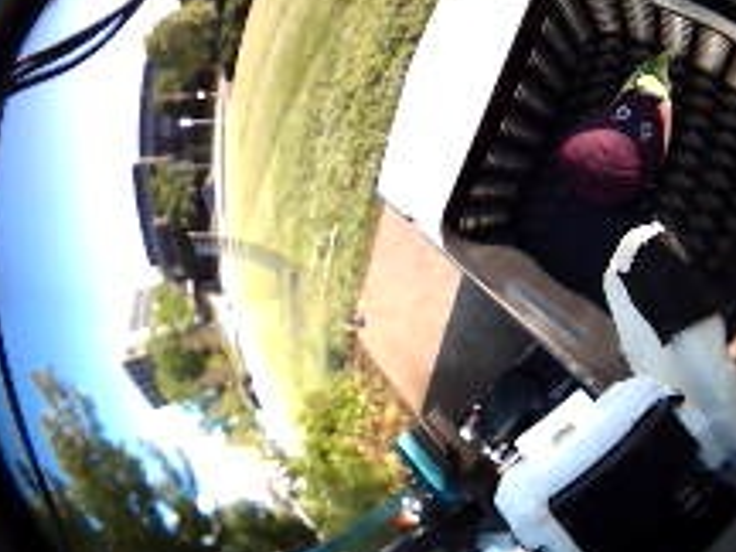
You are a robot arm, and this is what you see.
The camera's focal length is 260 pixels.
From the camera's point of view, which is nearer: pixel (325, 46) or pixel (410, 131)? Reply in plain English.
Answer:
Pixel (410, 131) is nearer the lens.
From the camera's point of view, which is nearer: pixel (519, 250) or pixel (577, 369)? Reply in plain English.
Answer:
Pixel (577, 369) is nearer the lens.
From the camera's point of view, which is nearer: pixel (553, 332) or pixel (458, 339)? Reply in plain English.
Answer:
Pixel (553, 332) is nearer the lens.
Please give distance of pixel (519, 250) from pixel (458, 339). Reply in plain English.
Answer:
About 1012mm apart.
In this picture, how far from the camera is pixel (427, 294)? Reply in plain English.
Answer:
About 1356mm from the camera.
